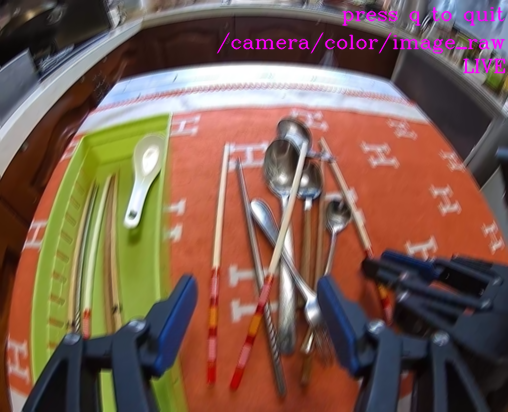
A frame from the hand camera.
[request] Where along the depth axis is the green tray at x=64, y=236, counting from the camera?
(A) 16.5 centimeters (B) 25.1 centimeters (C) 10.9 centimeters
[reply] (A) 16.5 centimeters
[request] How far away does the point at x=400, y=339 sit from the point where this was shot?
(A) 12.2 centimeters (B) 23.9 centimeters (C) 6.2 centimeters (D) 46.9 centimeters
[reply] (C) 6.2 centimeters
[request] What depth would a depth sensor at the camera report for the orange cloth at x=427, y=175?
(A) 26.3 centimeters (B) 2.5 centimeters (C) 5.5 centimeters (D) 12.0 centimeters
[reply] (A) 26.3 centimeters
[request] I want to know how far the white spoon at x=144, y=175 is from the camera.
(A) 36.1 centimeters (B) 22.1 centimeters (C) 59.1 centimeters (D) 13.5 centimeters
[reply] (B) 22.1 centimeters
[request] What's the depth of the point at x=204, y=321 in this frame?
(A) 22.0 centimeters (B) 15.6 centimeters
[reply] (B) 15.6 centimeters
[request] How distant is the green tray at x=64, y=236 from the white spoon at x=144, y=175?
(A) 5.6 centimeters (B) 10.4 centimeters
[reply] (B) 10.4 centimeters
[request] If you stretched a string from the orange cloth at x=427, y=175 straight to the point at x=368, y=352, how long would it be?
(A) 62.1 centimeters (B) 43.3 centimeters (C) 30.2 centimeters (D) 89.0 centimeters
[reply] (C) 30.2 centimeters
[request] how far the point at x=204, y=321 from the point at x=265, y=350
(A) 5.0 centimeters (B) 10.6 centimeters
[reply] (A) 5.0 centimeters
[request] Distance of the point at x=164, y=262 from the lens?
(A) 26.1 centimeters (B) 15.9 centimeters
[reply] (B) 15.9 centimeters
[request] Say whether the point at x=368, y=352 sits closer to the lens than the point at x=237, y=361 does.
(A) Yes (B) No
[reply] (A) Yes
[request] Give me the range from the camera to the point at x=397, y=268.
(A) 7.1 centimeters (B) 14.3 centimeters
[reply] (B) 14.3 centimeters
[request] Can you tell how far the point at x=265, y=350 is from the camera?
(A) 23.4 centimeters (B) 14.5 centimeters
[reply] (B) 14.5 centimeters
